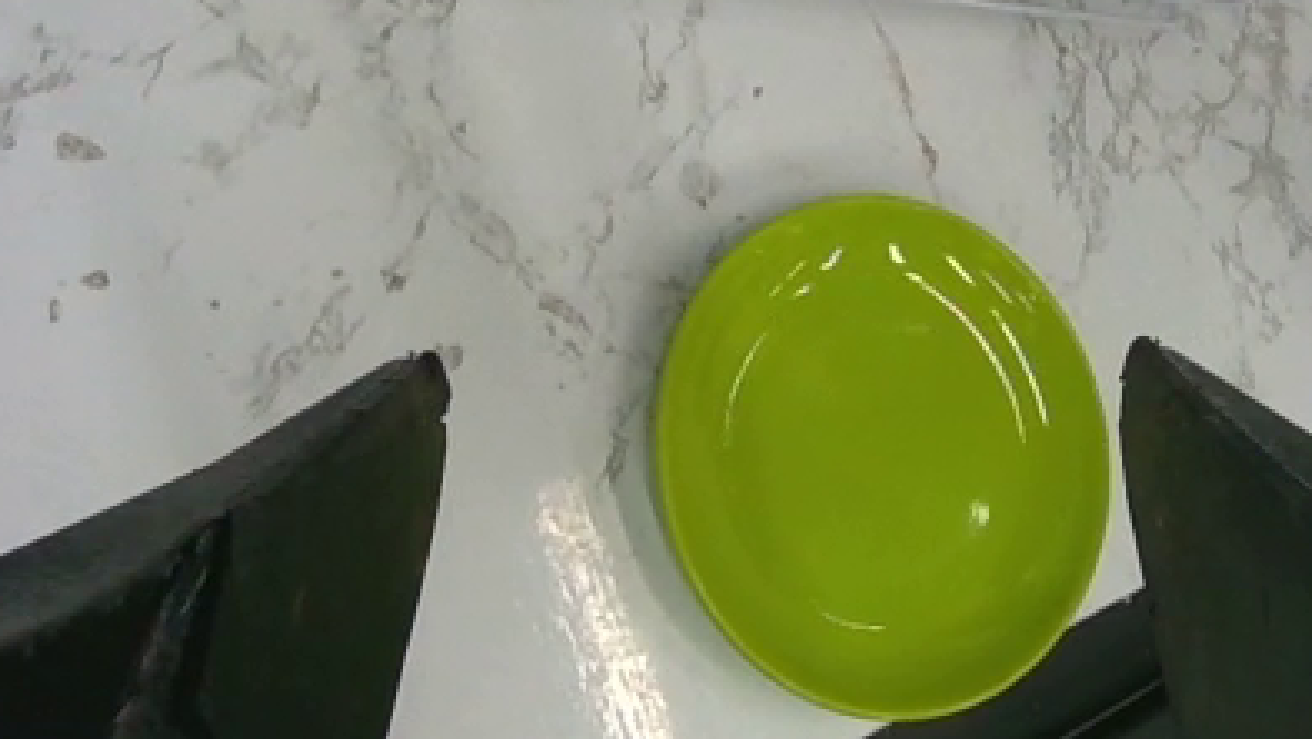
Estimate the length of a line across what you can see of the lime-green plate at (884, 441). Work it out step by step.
True size ≈ 14.8 cm
Edge pixels: (882, 198), (882, 717)
Size in the image = 717 - 198 = 519 px
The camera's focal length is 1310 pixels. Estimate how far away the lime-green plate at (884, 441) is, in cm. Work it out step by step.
Distance from the camera = focal length · true size / size in the image = 1310 · 14.8 / 519 = 37.4 cm
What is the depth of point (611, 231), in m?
0.377
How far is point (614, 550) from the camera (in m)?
0.354
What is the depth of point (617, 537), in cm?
35.5
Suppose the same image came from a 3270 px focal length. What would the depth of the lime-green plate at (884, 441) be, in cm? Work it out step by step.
Distance from the camera = focal length · true size / size in the image = 3270 · 14.8 / 519 = 93.2 cm
